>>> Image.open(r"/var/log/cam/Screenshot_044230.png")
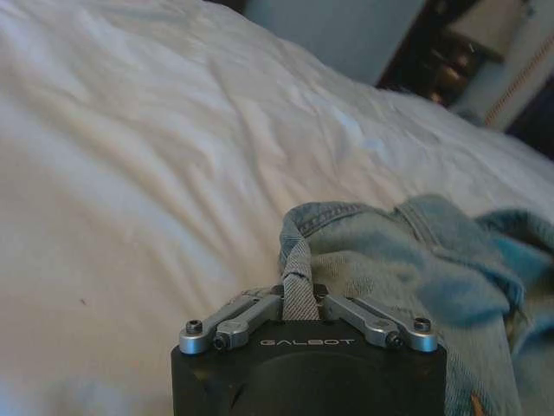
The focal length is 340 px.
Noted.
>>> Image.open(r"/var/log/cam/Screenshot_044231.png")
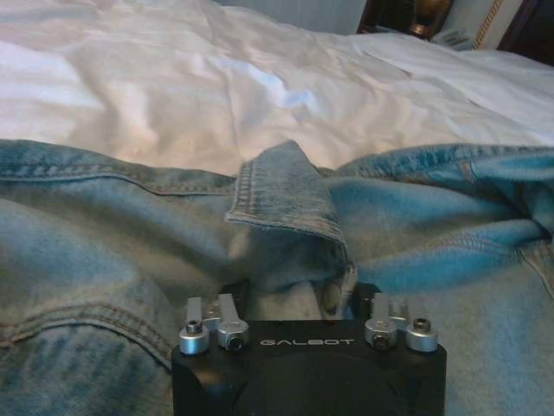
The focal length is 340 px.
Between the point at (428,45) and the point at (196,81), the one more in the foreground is the point at (196,81).
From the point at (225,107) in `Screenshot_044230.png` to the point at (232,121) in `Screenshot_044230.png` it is 2.8 centimeters.
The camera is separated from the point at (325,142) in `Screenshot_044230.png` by 52.0 centimeters.
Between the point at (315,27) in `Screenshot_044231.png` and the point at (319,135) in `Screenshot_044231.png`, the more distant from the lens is the point at (315,27) in `Screenshot_044231.png`.
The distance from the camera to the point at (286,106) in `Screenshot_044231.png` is 53.7 centimeters.
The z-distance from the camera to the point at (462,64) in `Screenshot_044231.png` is 98.2 centimeters.
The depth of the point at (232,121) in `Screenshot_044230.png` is 40.4 centimeters.
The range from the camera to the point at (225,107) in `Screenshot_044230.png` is 41.9 centimeters.
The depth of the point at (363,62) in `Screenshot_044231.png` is 102.7 centimeters.
